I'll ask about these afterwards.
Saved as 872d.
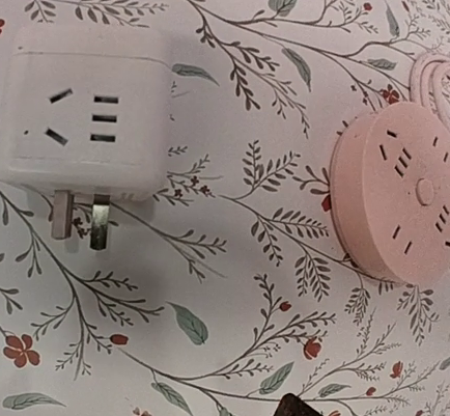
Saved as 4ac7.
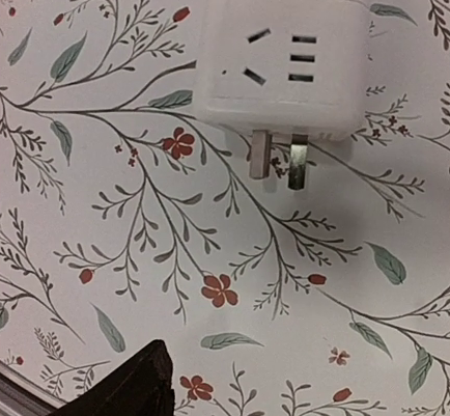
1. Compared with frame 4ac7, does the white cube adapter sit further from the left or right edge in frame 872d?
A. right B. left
A.
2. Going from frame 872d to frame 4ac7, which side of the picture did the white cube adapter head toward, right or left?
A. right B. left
A.
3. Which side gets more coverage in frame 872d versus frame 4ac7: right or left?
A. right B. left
A.
